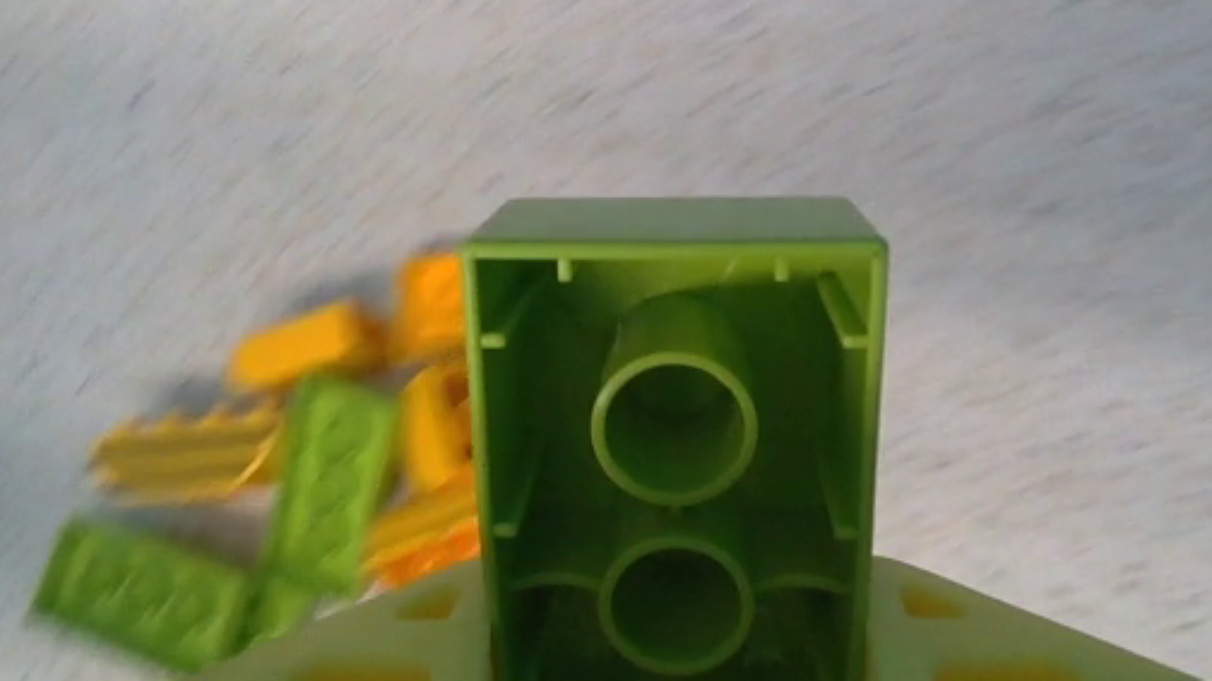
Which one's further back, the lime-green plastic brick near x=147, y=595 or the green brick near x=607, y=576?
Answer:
lime-green plastic brick
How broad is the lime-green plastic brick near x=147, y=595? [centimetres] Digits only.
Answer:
3.2
